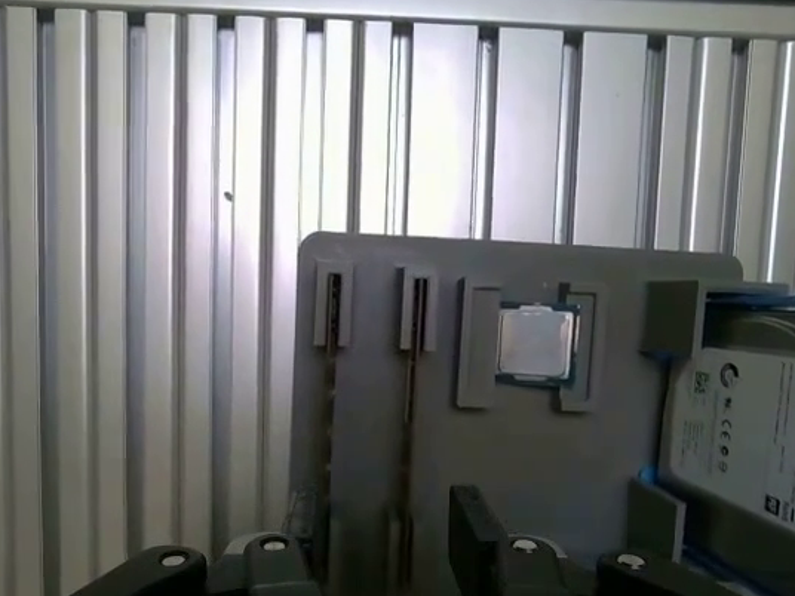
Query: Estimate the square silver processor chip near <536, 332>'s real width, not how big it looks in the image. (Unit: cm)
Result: My estimate is 3.2 cm.
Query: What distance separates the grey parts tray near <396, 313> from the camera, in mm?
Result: Maybe 263 mm.
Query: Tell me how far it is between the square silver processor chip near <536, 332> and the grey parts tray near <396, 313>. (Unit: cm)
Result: Straight line: 6.2 cm.
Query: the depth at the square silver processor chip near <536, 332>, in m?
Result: That's 0.259 m.
